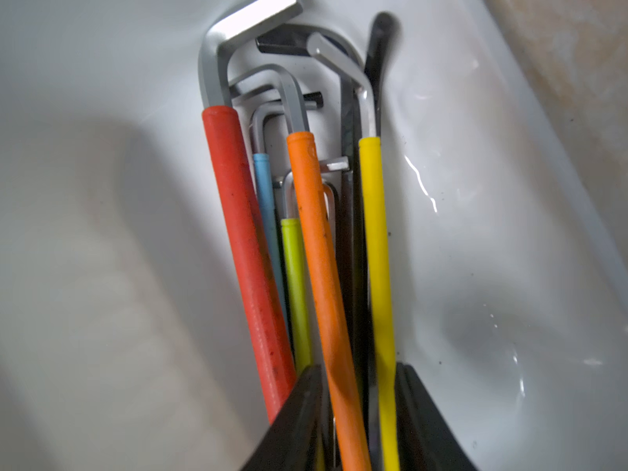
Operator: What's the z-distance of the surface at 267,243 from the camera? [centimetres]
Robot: 11.0
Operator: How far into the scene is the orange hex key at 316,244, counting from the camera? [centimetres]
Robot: 10.1
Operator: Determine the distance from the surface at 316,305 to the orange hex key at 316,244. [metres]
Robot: 0.022
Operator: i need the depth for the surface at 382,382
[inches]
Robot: 4.3
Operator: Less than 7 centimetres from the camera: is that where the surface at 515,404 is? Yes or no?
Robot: No
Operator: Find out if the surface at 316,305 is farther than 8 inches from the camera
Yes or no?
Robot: No
